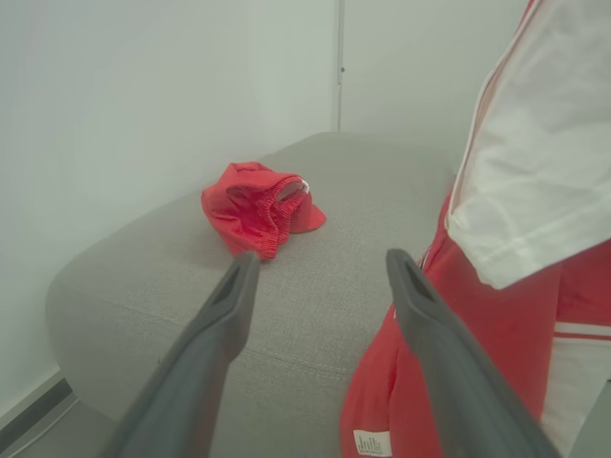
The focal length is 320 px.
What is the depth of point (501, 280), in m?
0.162
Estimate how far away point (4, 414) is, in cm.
52.7
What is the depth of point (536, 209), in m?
0.158
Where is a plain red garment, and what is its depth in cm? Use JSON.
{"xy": [259, 208], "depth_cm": 41.3}
